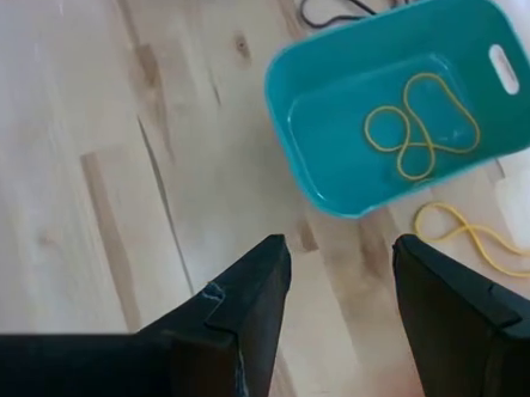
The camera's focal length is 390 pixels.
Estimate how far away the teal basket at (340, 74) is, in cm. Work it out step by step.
Real size ≈ 11.5 cm
Edge pixels: (371, 18), (438, 182)
Size in pixels = sqrt((438 - 371)^2 + (182 - 18)^2) = 177 px
Distance from the camera = focal length * real size / size in pixels = 390 * 11.5 / 177 = 25.3 cm
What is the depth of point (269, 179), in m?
0.27
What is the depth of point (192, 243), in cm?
25.4
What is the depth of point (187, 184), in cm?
26.0
